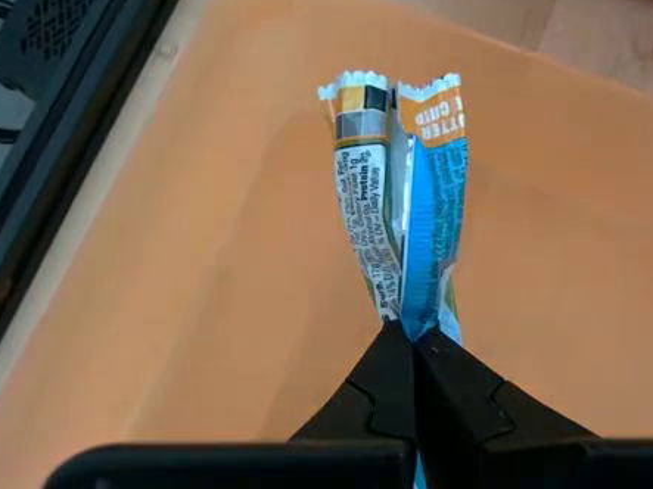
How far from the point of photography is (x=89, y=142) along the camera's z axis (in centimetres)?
20.3

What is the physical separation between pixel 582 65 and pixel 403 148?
0.467 ft

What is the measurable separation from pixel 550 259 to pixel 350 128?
11.8 centimetres

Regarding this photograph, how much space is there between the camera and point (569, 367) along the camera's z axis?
170 mm

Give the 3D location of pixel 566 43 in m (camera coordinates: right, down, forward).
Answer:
(0.100, -0.084, 0.193)

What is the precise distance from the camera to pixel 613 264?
0.17 meters

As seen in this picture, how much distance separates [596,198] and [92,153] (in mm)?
205

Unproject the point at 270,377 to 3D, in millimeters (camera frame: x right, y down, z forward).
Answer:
(-21, 50, 181)

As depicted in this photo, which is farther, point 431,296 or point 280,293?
point 280,293

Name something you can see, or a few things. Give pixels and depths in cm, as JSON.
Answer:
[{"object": "blue granola bar", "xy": [432, 203], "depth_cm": 9.4}]

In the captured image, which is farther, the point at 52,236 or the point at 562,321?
the point at 52,236

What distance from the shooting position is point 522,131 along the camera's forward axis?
0.19 m

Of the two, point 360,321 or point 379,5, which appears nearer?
point 360,321

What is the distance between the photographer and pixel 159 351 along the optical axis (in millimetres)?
188

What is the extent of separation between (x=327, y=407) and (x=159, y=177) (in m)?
0.16

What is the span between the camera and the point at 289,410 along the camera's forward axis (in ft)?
0.58

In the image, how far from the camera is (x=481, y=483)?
58mm

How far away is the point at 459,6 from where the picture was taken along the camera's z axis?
0.20m
